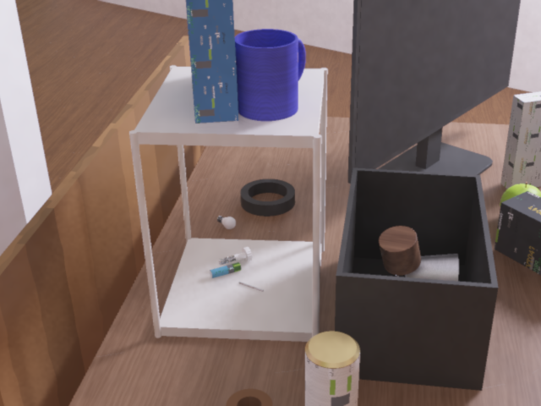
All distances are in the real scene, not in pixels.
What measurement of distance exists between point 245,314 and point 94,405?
0.839 feet

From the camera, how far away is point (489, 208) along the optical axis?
4.654 feet

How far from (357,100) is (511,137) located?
37.4cm

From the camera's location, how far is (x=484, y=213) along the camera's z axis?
3.520 feet

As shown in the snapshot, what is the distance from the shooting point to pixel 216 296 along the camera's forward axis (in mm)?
1172

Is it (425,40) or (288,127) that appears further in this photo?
(425,40)

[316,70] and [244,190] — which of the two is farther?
[244,190]

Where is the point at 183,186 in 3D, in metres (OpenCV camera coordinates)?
(-0.145, -0.028, 1.265)

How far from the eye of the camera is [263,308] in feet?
3.750

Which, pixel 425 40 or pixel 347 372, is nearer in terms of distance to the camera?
pixel 347 372

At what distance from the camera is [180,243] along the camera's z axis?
1338 mm

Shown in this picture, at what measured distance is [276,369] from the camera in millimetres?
1050

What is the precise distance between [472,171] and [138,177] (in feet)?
2.628

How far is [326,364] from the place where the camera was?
2.887 feet

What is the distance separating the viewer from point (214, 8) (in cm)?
90.4

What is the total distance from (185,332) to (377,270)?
0.340 metres

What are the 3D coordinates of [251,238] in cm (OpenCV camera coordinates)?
(-3.4, 6.4, 134.5)
